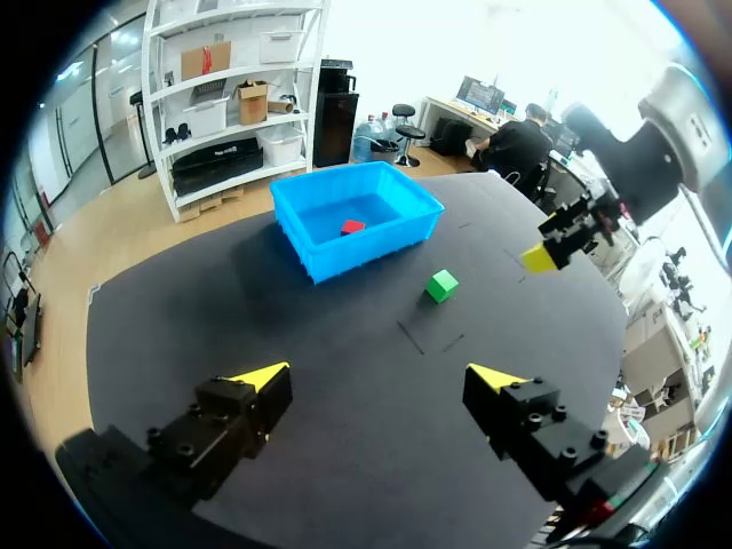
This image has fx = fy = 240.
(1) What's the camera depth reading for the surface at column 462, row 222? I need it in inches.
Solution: Approx. 18.6 inches.
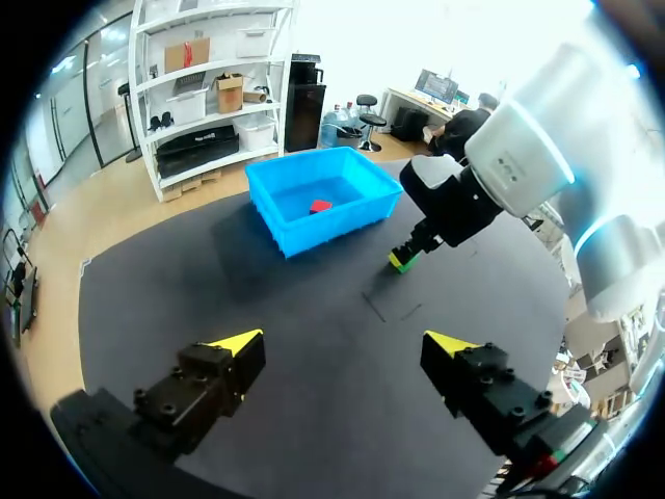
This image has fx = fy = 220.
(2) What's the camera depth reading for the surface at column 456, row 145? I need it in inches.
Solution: Approx. 57.9 inches.
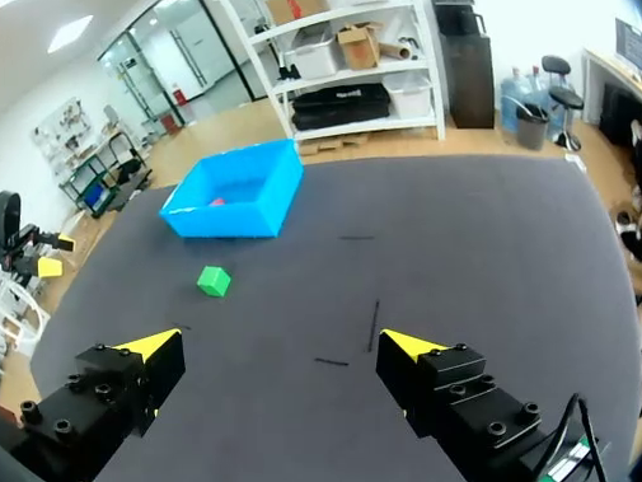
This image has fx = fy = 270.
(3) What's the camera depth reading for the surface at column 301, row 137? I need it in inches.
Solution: Approx. 75.6 inches.
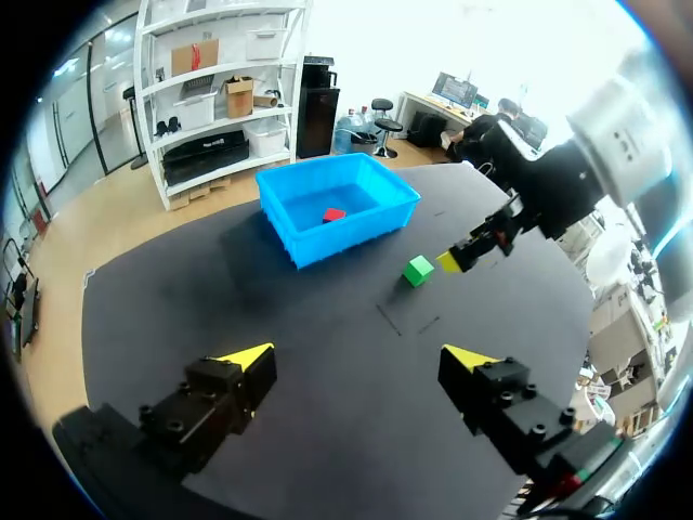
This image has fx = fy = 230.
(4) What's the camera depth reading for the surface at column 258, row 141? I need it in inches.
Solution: Approx. 55.9 inches.
